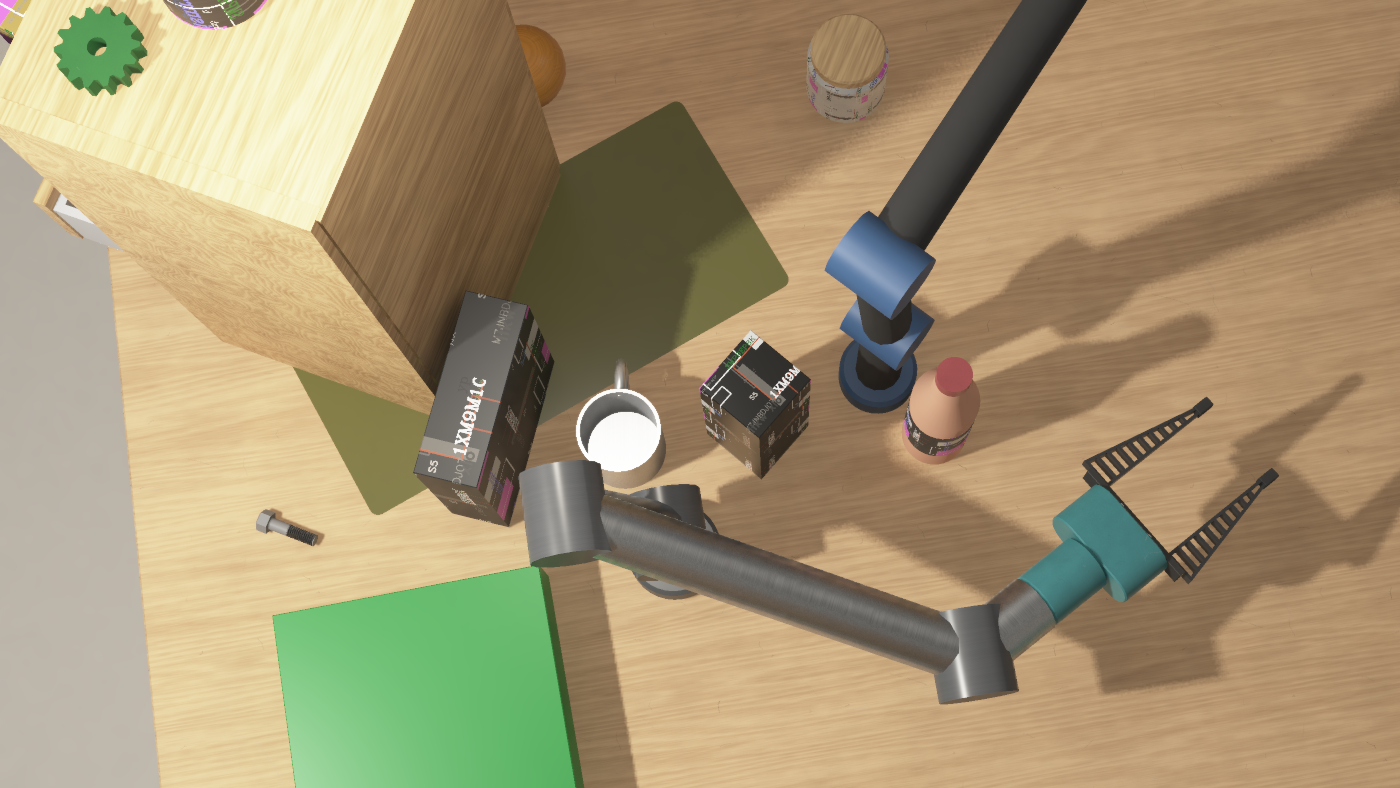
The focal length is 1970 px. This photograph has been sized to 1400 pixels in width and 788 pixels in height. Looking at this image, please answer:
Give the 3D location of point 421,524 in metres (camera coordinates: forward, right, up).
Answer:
(1.844, -0.261, -0.122)

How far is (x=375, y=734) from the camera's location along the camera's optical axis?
1724 mm

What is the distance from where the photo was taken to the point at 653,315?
188.1cm

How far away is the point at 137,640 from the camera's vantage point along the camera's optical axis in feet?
8.81

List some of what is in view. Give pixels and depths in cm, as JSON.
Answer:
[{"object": "mug", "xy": [622, 434], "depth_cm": 185.2}]

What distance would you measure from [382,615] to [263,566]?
0.16 metres

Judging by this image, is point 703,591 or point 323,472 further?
point 323,472

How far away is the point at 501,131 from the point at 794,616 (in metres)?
0.47

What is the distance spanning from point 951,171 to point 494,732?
650 millimetres

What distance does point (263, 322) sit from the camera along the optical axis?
5.578 ft

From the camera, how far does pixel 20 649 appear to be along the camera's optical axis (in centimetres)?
269.0

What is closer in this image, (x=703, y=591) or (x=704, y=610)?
(x=703, y=591)

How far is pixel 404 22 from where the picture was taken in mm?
1319

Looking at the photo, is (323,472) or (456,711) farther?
(323,472)

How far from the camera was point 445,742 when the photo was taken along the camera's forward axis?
1720 millimetres

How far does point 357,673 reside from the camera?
68.39 inches

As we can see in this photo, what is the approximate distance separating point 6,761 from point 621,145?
53.13 inches

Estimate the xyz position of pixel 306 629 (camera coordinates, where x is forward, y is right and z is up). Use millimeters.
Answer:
(1748, -349, -209)
